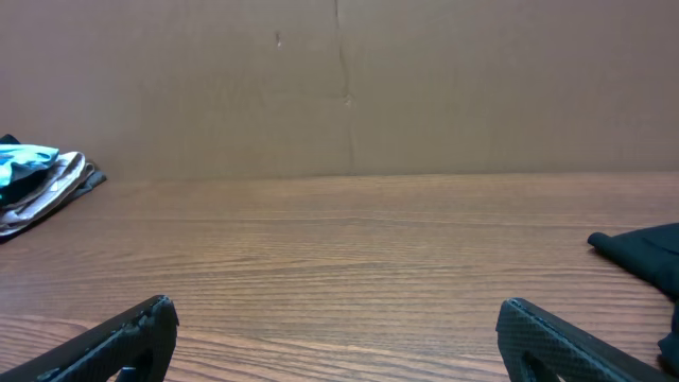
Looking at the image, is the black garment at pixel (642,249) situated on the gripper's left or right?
Right.
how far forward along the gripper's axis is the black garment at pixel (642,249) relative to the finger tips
22.7 cm.
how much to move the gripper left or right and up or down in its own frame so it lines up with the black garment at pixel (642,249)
Right by 31.7 cm, down by 13.3 cm.
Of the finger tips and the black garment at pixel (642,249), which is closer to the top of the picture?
The black garment at pixel (642,249).
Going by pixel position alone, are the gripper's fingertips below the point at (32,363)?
No.
